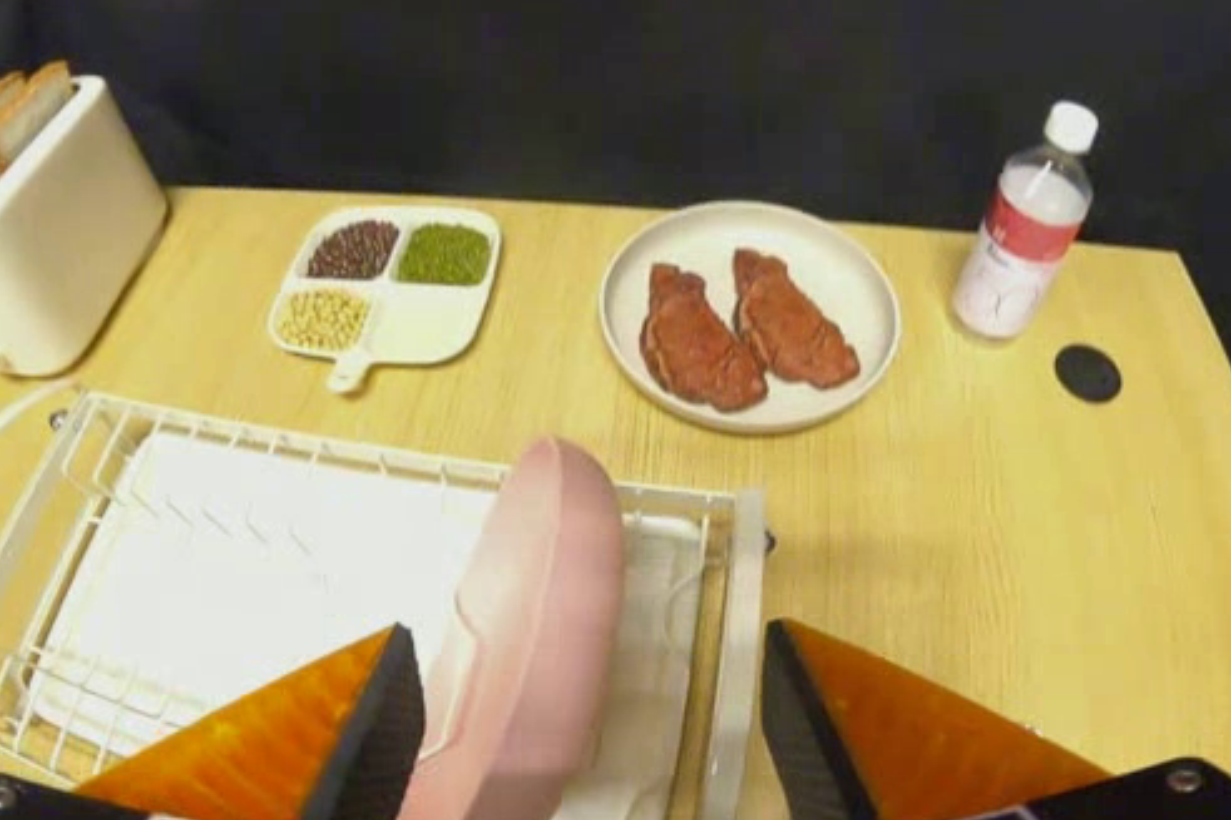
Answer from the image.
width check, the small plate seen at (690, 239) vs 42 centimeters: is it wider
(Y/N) N.
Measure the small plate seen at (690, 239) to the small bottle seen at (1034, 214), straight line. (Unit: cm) 24.0
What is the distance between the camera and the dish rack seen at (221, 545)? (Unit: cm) 39.5
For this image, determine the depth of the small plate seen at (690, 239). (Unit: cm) 57.5
